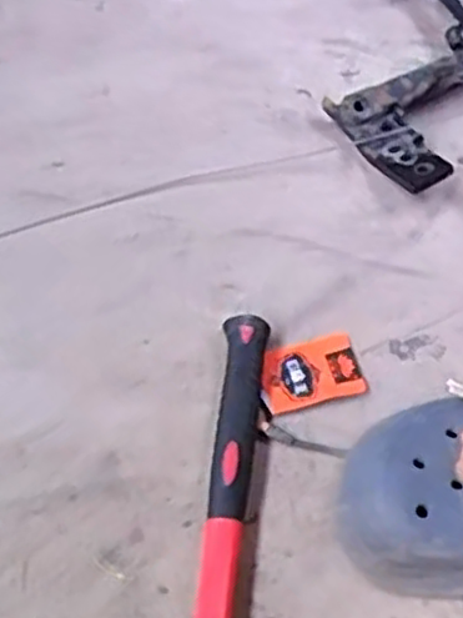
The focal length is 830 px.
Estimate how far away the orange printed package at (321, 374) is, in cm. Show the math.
Edge pixels: (261, 386), (358, 362)
True span ≈ 6.5 cm
Apparent span = sqrt((358 - 261)^2 + (386 - 362)^2) = 100 px
Depth = focal length * true span / apparent span = 830 * 6.5 / 100 = 54.0 cm
